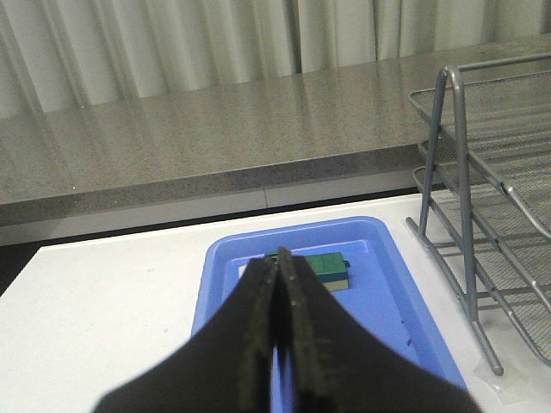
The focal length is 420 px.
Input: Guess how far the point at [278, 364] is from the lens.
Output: 4.5 inches
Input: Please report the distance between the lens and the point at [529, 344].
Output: 14.6 inches
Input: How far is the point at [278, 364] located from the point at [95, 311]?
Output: 21.7 inches
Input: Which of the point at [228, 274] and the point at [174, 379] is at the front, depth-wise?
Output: The point at [174, 379]
